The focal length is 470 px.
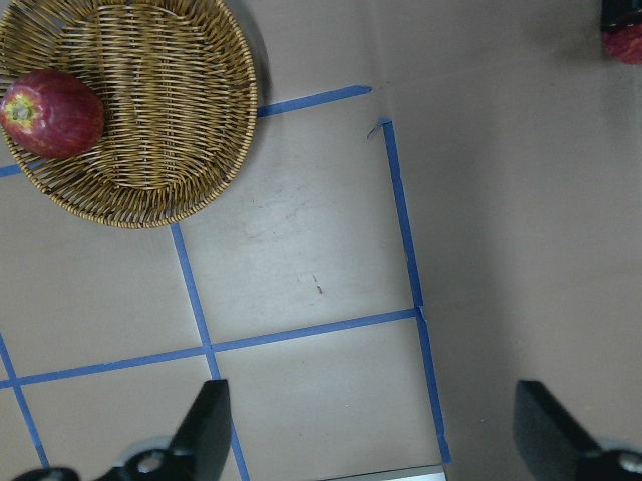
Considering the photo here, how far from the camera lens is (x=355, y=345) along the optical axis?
1.693ft

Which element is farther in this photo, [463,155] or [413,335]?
[413,335]

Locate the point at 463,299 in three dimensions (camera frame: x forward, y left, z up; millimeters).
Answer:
(499, -143, -63)

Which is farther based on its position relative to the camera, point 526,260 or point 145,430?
point 145,430

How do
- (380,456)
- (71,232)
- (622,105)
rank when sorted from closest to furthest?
1. (622,105)
2. (71,232)
3. (380,456)

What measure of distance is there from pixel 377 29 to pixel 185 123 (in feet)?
0.679

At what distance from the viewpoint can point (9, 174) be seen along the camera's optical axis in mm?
487

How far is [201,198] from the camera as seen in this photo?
44.9cm

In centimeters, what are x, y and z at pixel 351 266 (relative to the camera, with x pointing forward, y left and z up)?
(49.6, -2.3, -2.8)

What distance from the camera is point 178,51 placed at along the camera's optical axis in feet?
1.476

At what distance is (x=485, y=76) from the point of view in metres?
0.447

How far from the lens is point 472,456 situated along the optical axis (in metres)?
0.541

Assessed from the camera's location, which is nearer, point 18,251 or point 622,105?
point 622,105

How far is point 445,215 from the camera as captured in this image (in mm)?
479

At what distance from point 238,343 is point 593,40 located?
18.44 inches

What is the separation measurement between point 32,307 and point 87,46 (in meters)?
0.289

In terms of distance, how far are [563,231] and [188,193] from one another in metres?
0.381

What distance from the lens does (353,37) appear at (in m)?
0.443

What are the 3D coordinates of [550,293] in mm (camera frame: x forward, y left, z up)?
(494, -233, -57)

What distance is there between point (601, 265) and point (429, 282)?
0.178 m

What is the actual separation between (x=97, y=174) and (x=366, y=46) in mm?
297

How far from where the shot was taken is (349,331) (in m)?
0.513

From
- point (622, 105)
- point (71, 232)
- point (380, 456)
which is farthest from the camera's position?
point (380, 456)
